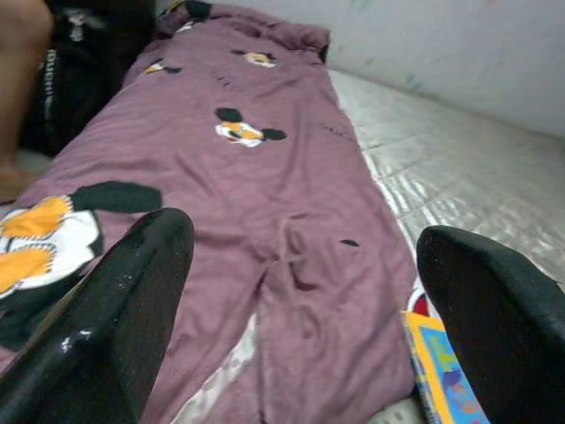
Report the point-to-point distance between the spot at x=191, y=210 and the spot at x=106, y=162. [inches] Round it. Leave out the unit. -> 6
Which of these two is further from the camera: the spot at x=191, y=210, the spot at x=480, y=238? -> spot at x=191, y=210
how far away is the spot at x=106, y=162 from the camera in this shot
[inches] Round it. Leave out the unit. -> 18
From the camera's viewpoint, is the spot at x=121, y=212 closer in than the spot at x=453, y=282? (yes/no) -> No.
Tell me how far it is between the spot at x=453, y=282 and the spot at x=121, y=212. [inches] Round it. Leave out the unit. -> 15
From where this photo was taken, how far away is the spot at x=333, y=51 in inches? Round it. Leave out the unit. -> 53
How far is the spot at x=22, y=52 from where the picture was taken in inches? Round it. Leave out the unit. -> 30
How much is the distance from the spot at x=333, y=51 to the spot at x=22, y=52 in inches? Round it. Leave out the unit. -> 38
